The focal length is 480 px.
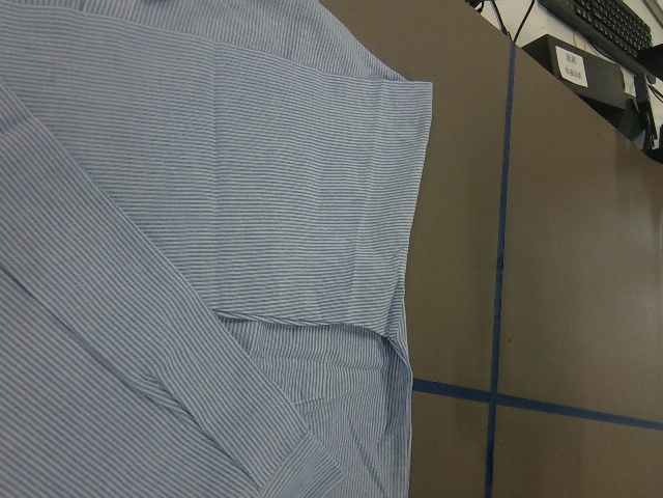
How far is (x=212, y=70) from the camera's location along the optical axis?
12.63 inches

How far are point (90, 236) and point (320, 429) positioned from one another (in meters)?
0.19

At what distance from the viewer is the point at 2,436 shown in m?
0.22

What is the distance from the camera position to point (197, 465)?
273mm

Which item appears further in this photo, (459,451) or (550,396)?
(550,396)

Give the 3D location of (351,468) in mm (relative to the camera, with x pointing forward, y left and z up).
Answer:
(344, -14, -155)

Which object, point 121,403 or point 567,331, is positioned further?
point 567,331

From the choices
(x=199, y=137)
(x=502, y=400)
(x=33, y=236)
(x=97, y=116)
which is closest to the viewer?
(x=33, y=236)

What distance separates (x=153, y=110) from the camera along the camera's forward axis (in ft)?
0.96

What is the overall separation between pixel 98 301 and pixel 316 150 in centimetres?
18.4

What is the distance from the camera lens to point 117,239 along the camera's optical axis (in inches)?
10.59

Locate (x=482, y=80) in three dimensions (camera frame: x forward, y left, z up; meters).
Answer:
(0.514, -0.160, 0.183)

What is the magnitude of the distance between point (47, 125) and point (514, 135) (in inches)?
17.90

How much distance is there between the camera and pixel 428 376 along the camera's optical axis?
40.4 cm

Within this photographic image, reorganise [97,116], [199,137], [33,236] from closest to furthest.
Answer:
[33,236]
[97,116]
[199,137]

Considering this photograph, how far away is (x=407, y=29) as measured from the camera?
45.2 centimetres

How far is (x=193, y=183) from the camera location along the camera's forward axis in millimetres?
301

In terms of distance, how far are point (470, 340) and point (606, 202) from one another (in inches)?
13.78

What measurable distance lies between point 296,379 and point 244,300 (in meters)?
0.07

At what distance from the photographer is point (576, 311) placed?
561 millimetres

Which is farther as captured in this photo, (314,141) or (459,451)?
(459,451)

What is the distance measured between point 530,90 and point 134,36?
455mm

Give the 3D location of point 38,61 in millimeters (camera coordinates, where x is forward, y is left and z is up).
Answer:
(259, 158, 103)
